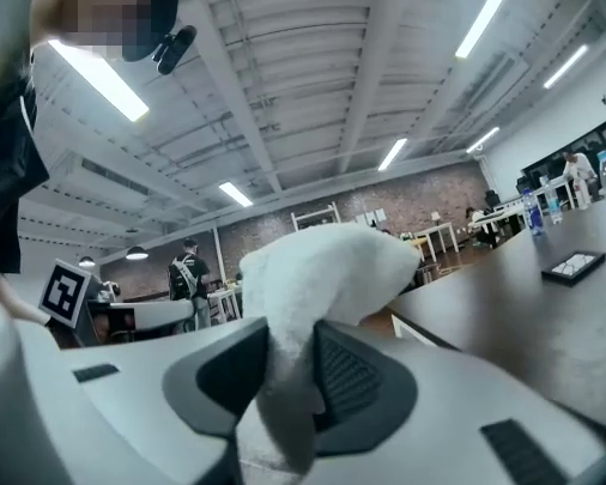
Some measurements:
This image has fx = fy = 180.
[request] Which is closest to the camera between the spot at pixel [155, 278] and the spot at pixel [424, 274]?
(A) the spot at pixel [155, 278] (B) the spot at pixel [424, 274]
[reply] (B) the spot at pixel [424, 274]
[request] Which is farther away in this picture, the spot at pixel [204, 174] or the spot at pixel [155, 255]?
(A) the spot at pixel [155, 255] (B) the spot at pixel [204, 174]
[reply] (A) the spot at pixel [155, 255]
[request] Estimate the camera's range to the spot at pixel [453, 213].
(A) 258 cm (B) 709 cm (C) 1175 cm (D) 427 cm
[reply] (D) 427 cm
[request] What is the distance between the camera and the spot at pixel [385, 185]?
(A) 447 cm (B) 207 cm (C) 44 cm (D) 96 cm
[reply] (A) 447 cm
